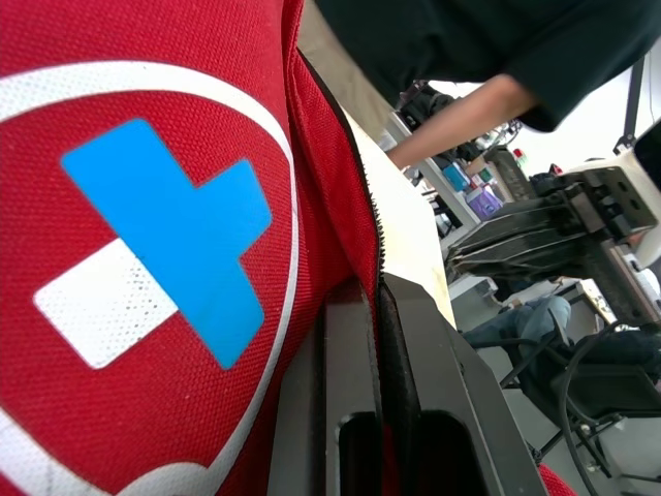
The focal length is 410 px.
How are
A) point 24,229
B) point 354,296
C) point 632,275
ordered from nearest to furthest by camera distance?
point 24,229, point 354,296, point 632,275

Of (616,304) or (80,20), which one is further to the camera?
(616,304)

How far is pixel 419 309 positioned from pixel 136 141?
57mm

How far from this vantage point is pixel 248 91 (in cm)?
7.9

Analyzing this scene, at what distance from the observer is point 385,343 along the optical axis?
7.9cm

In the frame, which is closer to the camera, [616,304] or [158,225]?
[158,225]

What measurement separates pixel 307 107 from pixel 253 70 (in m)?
0.020

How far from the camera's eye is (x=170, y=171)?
64 millimetres

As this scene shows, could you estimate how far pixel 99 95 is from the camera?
6.0cm

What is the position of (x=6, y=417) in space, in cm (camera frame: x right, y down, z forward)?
(-4.4, 2.3, 5.4)

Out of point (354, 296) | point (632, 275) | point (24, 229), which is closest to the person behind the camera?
point (24, 229)

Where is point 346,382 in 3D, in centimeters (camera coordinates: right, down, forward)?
(0.2, 2.0, 6.2)

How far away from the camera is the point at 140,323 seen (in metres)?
0.060

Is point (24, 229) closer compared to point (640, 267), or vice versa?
point (24, 229)

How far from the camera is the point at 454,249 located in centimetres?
17.6

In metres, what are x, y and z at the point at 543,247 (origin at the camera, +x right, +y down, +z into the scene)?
(0.096, -0.001, 0.182)

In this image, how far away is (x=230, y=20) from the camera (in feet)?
0.261

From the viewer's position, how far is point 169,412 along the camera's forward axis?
0.061 metres

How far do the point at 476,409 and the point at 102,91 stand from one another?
0.074m

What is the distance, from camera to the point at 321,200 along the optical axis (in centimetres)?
9.7

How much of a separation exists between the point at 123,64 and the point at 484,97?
804 millimetres

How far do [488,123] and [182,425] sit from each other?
0.827 meters

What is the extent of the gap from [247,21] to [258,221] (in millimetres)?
43
